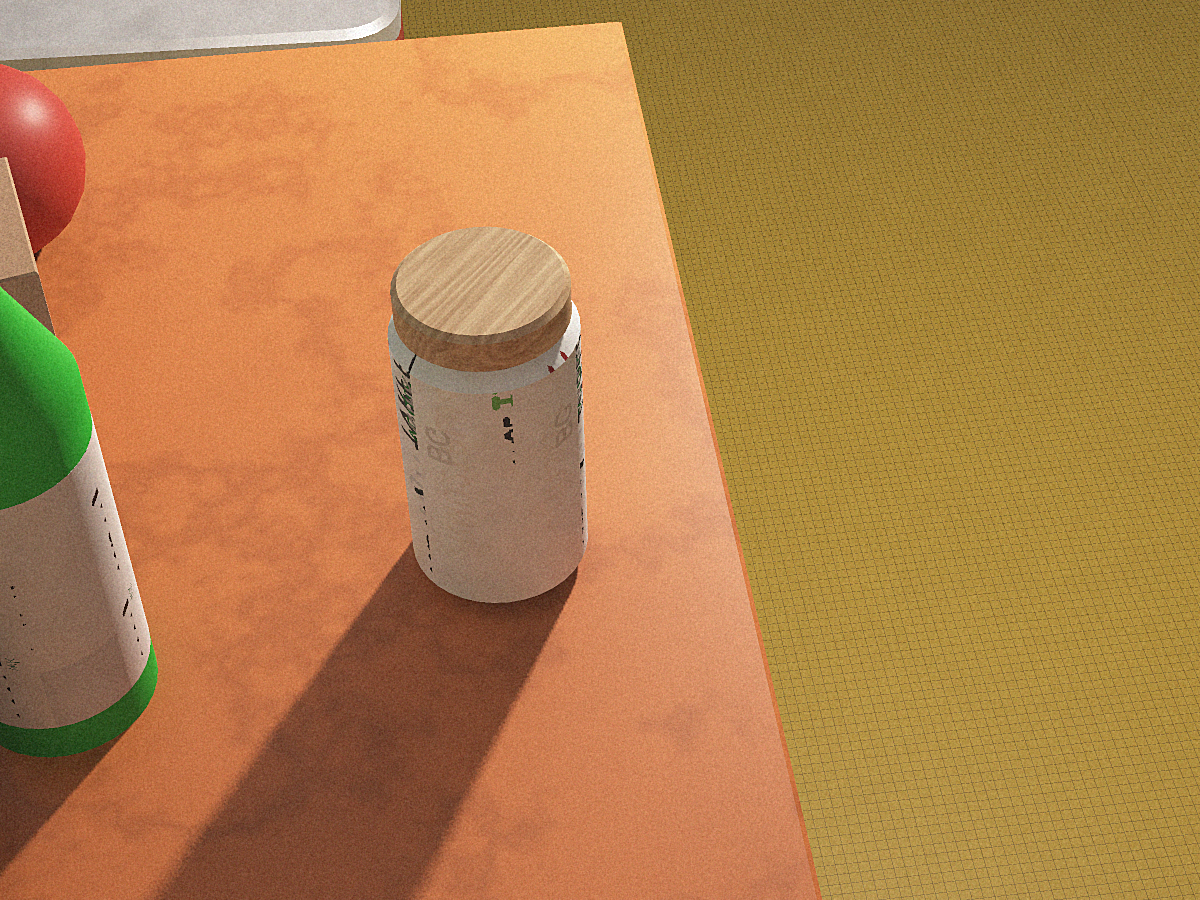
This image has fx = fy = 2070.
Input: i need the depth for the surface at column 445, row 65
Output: 37.0 inches
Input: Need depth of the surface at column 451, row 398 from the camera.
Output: 25.0 inches
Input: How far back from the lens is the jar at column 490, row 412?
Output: 25.1 inches
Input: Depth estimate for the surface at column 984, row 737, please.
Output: 65.2 inches
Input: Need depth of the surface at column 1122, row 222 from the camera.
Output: 83.3 inches
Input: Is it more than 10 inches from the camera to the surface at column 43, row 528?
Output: yes
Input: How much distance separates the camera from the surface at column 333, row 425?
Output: 30.4 inches
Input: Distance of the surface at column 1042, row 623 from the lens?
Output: 68.5 inches
